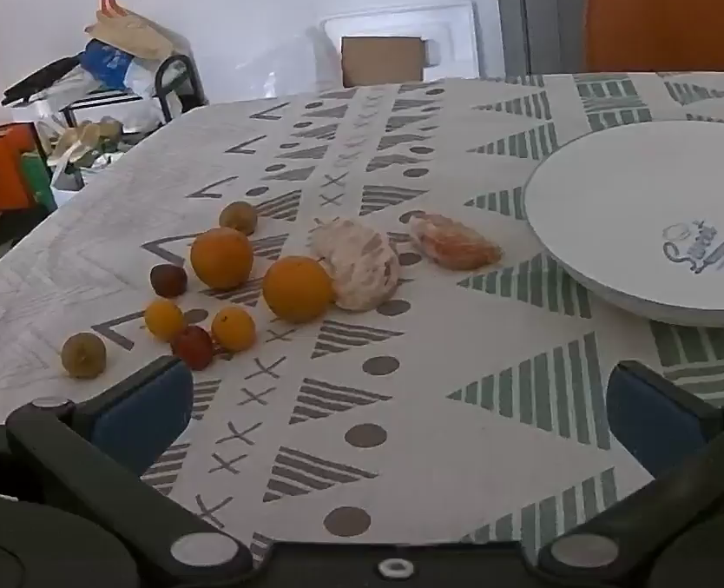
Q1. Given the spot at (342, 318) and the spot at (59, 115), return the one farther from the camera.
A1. The spot at (59, 115), I'd say.

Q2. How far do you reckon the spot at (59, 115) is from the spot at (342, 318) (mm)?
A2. My estimate is 2068 mm.

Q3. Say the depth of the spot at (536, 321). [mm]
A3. About 338 mm.

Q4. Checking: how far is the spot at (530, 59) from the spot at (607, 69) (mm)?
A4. Best guess: 1100 mm.

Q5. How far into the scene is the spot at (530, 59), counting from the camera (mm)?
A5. Estimated at 1744 mm.

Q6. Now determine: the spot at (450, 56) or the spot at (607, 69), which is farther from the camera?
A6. Farther: the spot at (450, 56)

